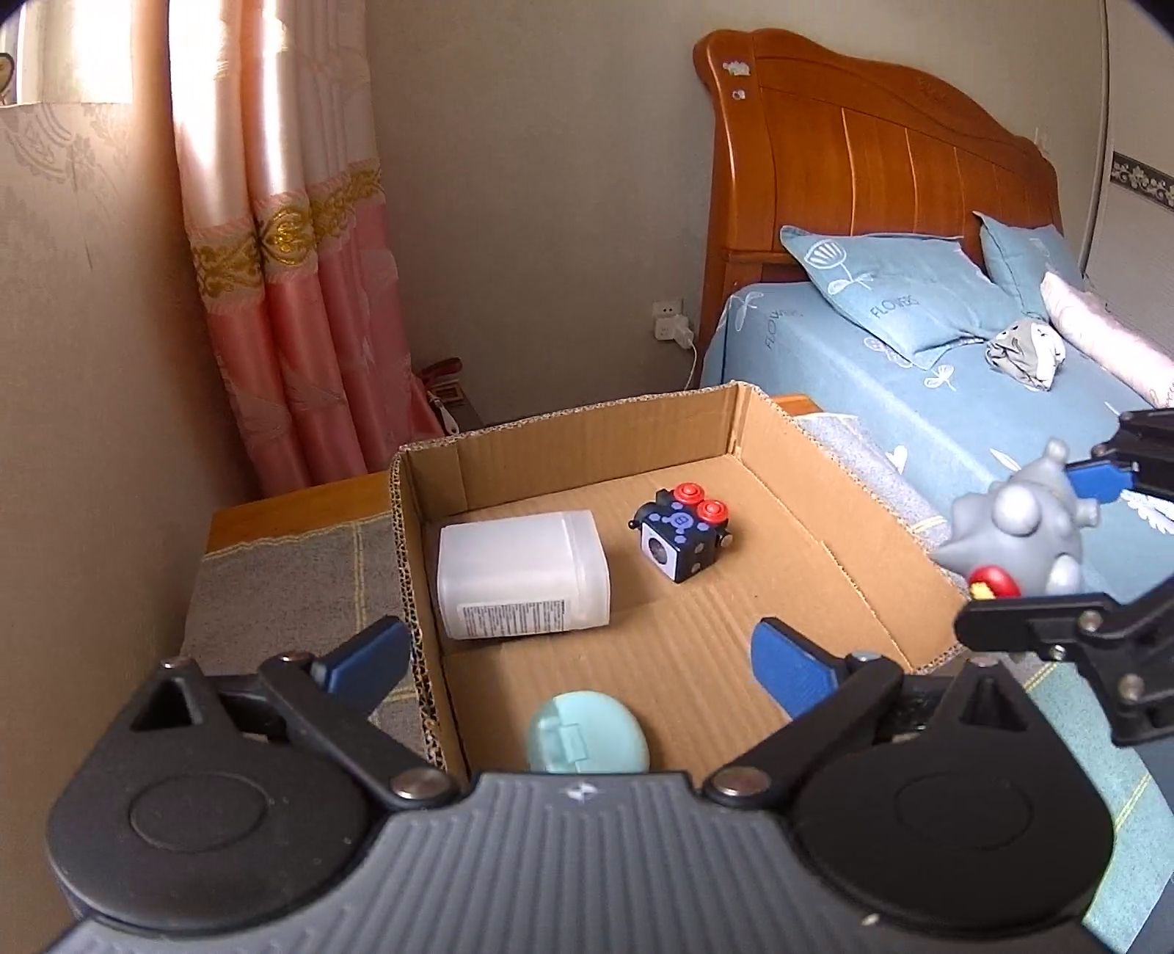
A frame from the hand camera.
Edge to edge, the white plastic container at (522,577) spans 8.3 cm.
Between the pale blue oval case at (588,742) and the cardboard box at (859,558), the one closer to the camera is the pale blue oval case.
Between the grey cloth at (287,580) and the white plastic container at (522,577), the lens is nearest to the white plastic container.
